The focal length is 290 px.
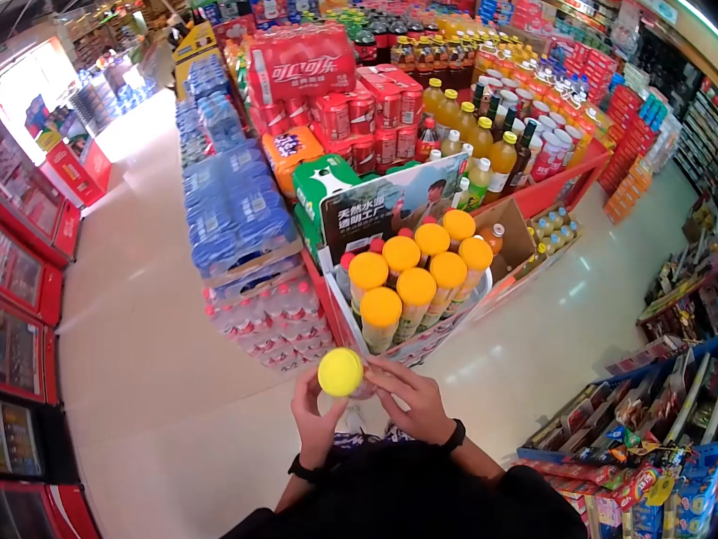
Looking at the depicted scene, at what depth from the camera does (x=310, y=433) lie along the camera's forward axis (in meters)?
0.371

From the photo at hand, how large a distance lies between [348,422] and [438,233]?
1.200m

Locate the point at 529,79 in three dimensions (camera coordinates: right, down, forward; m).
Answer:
(0.779, -0.848, 0.940)

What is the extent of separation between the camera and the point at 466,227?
53.0 centimetres

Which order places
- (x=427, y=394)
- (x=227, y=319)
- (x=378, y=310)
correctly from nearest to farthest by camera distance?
(x=427, y=394) < (x=378, y=310) < (x=227, y=319)

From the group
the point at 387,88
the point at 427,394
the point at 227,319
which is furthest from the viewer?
the point at 227,319

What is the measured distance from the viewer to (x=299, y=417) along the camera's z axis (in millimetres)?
374

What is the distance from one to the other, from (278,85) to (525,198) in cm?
102.4

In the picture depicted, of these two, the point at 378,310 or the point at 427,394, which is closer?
the point at 427,394

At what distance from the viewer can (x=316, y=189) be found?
24.64 inches

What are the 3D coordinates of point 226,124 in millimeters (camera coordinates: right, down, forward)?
(-431, -485, 816)

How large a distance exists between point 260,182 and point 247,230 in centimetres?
15.0

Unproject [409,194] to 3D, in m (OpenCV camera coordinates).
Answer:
(0.098, -0.146, 0.552)

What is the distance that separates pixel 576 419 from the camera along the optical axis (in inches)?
48.26

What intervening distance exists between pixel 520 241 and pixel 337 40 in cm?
76.6

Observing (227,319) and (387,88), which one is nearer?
(387,88)

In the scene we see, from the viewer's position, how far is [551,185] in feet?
3.611

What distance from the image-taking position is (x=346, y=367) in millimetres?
363

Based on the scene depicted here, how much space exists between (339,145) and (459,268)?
0.431 metres

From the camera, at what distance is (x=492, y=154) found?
0.739 meters

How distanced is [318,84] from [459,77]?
0.952 meters

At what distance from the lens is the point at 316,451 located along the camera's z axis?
0.369m

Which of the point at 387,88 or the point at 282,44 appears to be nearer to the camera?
the point at 282,44
